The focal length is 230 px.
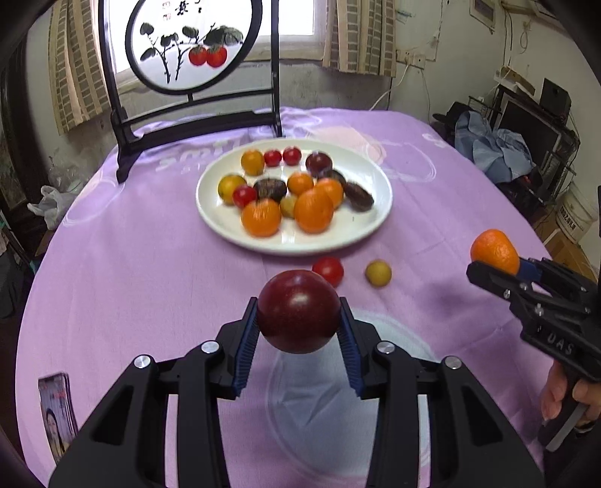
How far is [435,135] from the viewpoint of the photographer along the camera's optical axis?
1.602 ft

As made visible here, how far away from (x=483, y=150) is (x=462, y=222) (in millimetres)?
836

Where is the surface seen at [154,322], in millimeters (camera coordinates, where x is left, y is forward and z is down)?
(141, 189, 75)

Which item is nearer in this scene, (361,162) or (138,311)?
(138,311)

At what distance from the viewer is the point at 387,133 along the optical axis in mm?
457

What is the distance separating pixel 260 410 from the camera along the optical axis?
14.8 centimetres

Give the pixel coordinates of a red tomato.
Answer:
[328,271]

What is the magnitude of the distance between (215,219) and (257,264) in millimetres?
75

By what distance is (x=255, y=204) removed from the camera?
241 millimetres

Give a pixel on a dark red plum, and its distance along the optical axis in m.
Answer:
[299,311], 0.097 m

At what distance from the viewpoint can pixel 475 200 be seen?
0.320 m

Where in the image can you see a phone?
(56, 413)

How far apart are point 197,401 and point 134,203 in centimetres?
36.4

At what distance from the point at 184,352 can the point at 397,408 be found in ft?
0.608

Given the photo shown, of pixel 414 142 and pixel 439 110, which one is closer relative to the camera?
pixel 414 142

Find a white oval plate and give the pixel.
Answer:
(366, 227)

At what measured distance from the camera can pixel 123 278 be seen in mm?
217

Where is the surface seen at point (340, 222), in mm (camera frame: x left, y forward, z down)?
(-52, 273, -30)

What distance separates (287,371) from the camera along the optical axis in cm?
17.1

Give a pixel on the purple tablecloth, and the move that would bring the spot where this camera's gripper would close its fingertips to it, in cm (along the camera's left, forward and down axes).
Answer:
(150, 270), offset (16.8, 9.6, -0.7)

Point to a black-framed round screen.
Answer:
(188, 41)

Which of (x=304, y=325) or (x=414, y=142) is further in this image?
(x=414, y=142)

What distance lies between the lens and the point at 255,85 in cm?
84.9
